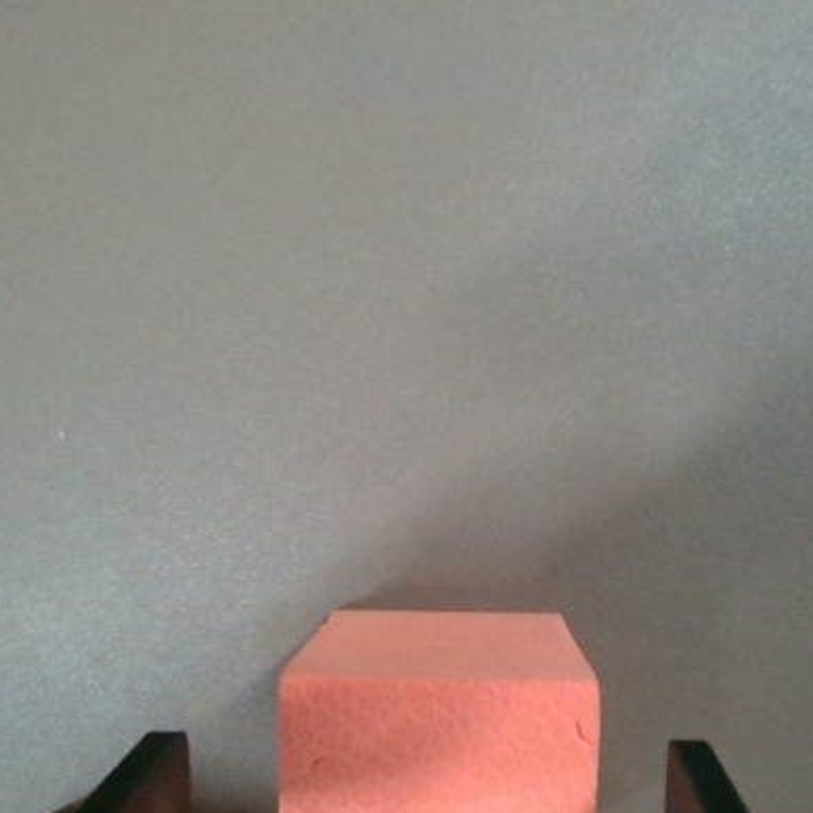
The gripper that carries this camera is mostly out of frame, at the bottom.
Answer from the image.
[INFO] the pink block at pixel (x=438, y=774) vertical alignment error from the gripper axis, hand camera: Up: 0.8 centimetres
[INFO] the pink block at pixel (x=438, y=774) left/right from fingers: Right: 0.3 centimetres
